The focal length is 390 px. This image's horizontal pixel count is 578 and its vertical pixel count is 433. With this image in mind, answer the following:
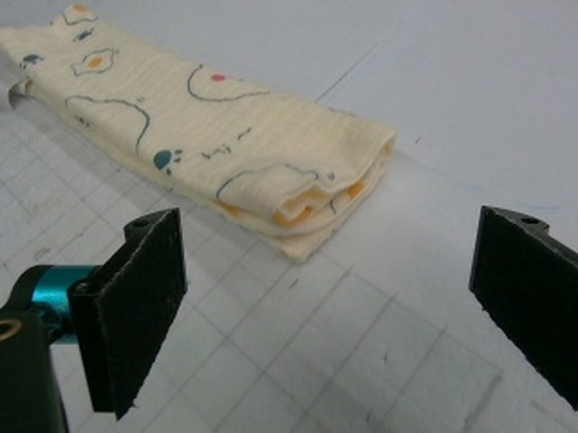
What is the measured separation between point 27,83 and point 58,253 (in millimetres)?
154

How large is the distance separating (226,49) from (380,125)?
0.474ft

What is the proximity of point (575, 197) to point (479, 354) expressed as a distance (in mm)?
74

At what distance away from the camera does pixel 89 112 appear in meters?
0.206

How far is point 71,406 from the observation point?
140 mm

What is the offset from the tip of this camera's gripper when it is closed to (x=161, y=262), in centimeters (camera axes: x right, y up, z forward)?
(-3.9, -0.5, -1.9)

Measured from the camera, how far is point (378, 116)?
193mm

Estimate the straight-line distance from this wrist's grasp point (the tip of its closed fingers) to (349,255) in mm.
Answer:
44

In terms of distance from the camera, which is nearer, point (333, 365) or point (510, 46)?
point (333, 365)

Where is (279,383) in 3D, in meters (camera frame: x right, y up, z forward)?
(-0.003, -0.056, 0.131)

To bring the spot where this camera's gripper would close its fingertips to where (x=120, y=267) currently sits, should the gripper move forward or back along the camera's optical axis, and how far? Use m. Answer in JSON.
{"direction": "back", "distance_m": 0.038}

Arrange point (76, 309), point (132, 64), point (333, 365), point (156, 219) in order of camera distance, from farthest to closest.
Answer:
point (132, 64)
point (333, 365)
point (156, 219)
point (76, 309)

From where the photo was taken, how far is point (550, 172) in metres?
0.156

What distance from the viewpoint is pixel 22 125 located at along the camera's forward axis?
257 mm

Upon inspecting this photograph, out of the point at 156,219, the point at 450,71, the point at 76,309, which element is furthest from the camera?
the point at 450,71

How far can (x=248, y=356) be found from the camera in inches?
5.44

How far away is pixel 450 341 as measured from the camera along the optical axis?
12.7 centimetres

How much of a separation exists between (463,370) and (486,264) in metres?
0.046

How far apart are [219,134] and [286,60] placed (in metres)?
0.084

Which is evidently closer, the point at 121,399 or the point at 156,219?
the point at 121,399

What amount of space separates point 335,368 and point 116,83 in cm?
19.4

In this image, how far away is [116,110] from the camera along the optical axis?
0.659ft

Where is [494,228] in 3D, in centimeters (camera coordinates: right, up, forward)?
(4.7, -0.3, 9.1)

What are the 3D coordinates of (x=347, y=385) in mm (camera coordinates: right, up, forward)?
(19, -54, 126)

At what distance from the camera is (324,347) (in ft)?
0.442

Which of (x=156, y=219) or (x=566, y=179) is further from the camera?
(x=566, y=179)

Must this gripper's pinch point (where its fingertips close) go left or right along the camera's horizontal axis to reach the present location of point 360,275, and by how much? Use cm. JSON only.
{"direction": "right", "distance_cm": 1.9}
